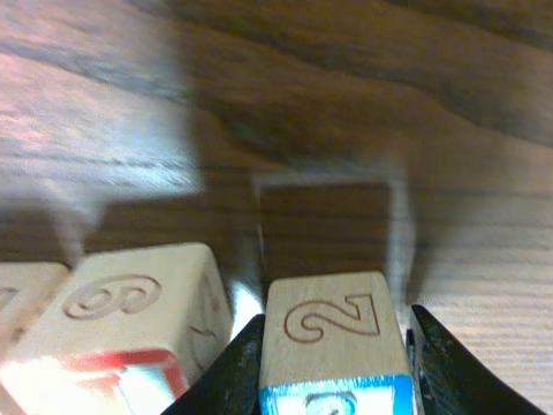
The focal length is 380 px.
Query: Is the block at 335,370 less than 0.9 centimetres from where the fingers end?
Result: No.
